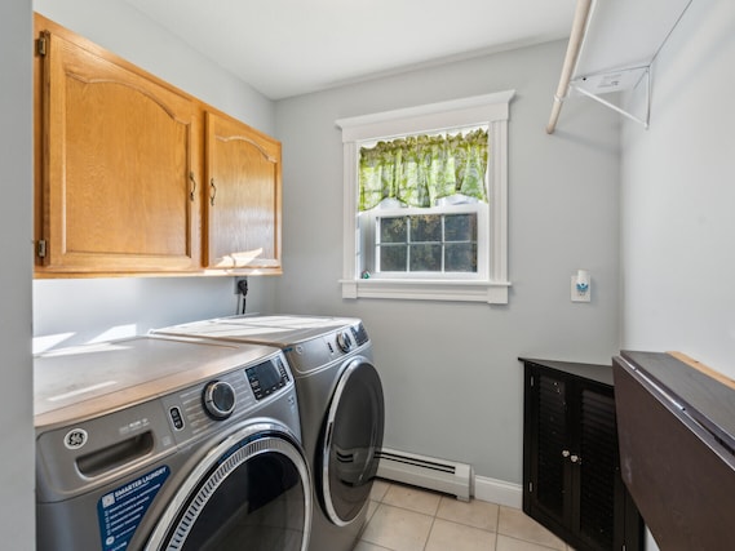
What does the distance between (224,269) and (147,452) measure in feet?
3.40

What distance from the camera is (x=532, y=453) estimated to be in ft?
6.29

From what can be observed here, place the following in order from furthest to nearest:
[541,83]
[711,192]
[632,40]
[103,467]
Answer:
[541,83], [632,40], [711,192], [103,467]

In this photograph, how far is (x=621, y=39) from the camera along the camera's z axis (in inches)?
50.7

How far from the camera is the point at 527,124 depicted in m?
1.99

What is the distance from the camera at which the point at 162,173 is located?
1373mm

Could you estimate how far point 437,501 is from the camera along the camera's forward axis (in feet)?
6.75

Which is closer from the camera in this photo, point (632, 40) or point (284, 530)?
point (284, 530)

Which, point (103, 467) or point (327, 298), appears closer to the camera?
point (103, 467)

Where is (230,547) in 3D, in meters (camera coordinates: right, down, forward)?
(-0.34, 0.67, 0.91)

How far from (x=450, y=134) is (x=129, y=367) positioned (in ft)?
6.35

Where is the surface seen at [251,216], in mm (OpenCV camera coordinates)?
(-579, -295, 1854)

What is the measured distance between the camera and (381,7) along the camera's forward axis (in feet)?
5.52

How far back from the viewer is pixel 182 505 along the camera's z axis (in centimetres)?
76

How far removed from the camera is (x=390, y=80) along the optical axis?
89.7 inches

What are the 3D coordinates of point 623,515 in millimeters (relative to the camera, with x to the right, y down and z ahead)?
(1020, 959, 1510)

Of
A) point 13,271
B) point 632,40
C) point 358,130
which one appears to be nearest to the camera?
point 13,271

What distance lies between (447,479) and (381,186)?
1735 millimetres

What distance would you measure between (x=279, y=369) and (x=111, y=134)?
92 centimetres

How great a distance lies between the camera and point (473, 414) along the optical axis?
6.93 ft

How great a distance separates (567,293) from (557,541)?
1.16 m

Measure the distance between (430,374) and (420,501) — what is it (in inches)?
26.6

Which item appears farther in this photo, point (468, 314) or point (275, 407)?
point (468, 314)
